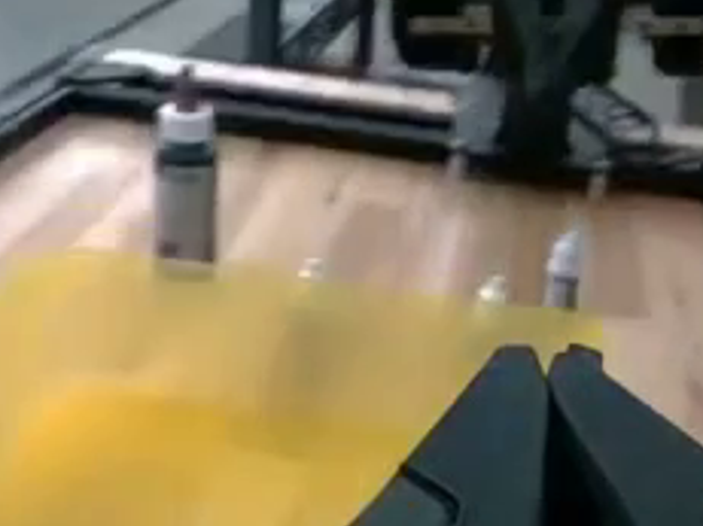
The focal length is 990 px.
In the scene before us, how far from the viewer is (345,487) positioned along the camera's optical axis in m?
0.424

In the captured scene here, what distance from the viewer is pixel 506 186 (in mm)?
821

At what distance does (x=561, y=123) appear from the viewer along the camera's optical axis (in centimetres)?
82.3

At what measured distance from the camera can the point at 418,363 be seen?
0.445 m

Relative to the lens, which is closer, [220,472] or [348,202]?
[220,472]

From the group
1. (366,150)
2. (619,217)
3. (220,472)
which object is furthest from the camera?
(366,150)

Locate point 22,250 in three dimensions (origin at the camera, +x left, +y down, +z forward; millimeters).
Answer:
(201, -8, 637)

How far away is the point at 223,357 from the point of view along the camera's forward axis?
0.464 m

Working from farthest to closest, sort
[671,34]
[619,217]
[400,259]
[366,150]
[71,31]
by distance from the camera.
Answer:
[71,31] > [366,150] > [619,217] > [400,259] > [671,34]

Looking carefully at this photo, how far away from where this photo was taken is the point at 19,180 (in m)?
0.740

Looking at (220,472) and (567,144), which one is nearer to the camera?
(220,472)

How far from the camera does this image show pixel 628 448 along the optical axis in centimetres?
7.7

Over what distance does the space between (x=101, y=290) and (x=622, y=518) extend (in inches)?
16.14

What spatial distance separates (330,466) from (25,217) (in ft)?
1.133

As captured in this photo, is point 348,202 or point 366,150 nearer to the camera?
point 348,202

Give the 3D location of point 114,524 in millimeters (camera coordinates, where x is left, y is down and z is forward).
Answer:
(91, 101, 399)

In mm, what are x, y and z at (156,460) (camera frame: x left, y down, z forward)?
(82, 85, 438)

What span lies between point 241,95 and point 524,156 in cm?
27.8

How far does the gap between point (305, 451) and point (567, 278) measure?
234mm

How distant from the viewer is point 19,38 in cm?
341.9

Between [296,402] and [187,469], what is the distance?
61mm

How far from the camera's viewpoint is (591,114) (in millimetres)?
851

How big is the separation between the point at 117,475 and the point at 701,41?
387 millimetres
